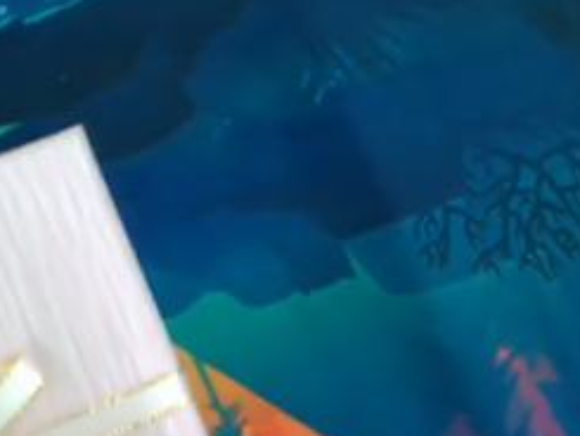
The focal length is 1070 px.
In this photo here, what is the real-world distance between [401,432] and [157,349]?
11.4 centimetres

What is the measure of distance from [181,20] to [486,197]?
117 millimetres

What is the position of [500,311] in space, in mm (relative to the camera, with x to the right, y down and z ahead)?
(71, 32, 360)

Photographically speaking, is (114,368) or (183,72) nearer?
(114,368)

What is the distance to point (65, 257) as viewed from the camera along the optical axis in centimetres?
27.5

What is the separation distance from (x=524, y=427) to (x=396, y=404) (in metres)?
0.045

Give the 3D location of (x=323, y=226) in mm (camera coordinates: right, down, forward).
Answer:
(11, 3, 356)

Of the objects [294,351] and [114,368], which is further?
[294,351]

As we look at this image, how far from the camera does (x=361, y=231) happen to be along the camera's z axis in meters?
0.357

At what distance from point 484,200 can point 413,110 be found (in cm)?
3.9

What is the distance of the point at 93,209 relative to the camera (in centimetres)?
27.9

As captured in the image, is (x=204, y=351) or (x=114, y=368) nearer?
(x=114, y=368)

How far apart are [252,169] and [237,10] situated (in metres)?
0.052

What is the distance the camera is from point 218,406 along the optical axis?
1.166ft

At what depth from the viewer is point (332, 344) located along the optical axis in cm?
35.7

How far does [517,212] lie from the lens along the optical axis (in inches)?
14.15

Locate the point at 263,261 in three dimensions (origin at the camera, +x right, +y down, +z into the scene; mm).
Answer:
(-9, 15, 355)

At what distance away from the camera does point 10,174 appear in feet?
0.896

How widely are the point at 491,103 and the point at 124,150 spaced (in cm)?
12.3

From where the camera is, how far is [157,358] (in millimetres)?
279

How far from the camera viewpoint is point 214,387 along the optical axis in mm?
355
